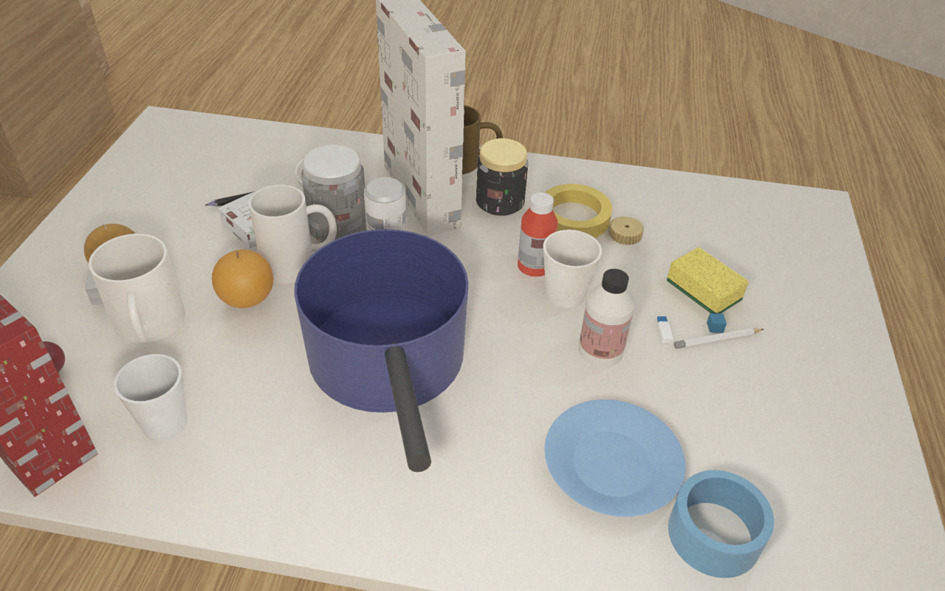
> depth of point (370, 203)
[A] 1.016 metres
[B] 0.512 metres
[A]
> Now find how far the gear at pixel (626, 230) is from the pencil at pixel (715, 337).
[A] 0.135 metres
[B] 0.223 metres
[B]
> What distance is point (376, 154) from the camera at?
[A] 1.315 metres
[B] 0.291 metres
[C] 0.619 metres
[A]
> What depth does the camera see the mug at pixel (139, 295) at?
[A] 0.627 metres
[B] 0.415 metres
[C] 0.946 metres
[C]
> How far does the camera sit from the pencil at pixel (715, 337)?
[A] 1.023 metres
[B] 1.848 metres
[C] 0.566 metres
[A]
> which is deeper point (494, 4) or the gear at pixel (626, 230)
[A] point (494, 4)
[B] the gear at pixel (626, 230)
[A]
